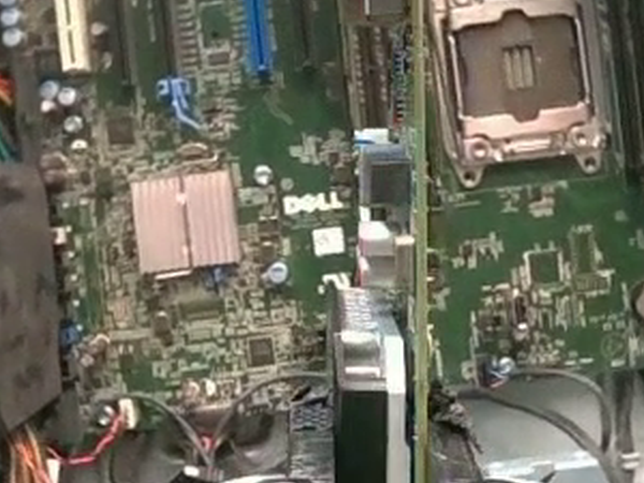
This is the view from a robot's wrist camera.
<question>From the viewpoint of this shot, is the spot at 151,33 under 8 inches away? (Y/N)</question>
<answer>N</answer>
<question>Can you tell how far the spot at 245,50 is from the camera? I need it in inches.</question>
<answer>14.9 inches</answer>
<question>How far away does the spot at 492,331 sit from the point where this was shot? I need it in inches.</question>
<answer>15.3 inches</answer>
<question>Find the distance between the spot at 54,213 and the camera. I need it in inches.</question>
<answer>15.0 inches</answer>
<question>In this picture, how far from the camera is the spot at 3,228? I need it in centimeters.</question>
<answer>30.9 centimeters</answer>
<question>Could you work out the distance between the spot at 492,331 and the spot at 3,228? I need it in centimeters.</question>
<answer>21.4 centimeters</answer>
